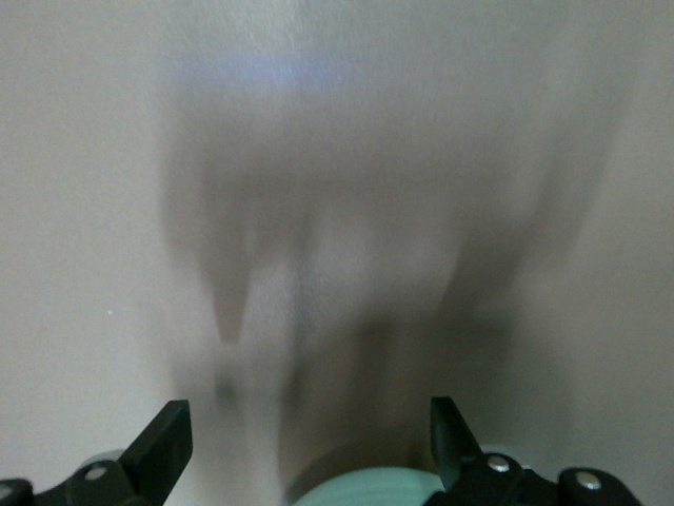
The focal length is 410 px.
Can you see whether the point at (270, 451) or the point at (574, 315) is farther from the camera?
The point at (270, 451)
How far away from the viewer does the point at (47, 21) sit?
~12.8 cm
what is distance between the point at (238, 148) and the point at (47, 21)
~6.9 cm
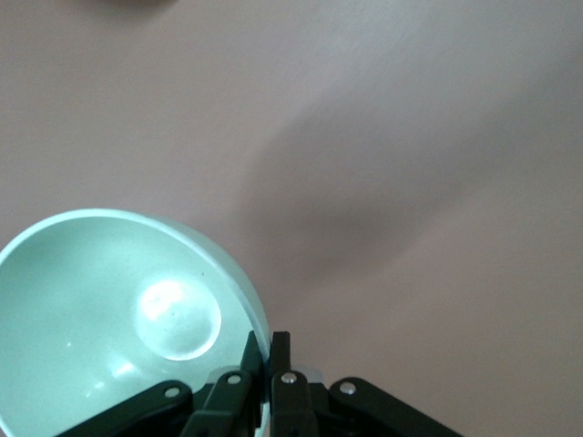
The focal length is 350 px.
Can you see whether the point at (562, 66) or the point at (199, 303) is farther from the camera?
The point at (562, 66)
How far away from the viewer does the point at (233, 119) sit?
~27.9 cm
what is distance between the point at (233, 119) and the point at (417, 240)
~17.8 cm
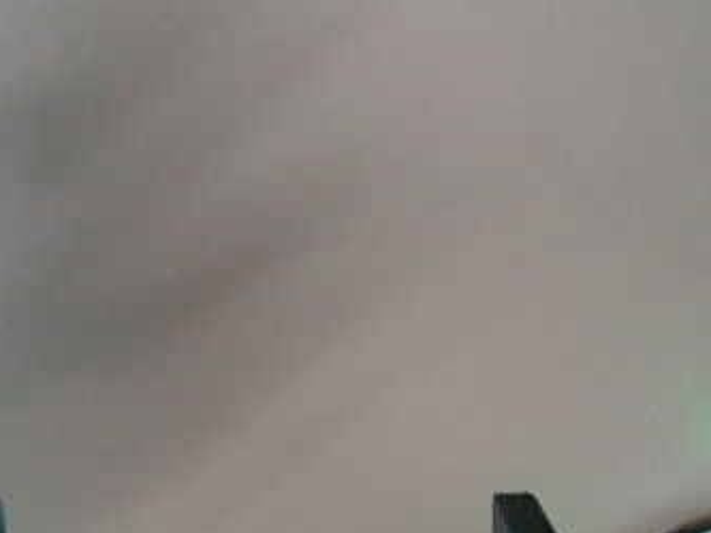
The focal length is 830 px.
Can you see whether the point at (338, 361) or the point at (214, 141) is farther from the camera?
The point at (338, 361)
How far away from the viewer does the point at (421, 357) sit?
~41.0 cm
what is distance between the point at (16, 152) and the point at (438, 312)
~20.2 cm
